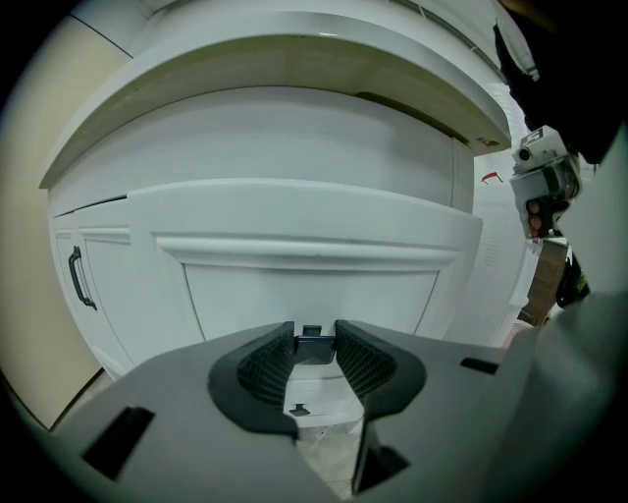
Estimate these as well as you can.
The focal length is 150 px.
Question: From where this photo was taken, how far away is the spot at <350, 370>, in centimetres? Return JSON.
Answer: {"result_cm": 7.9}

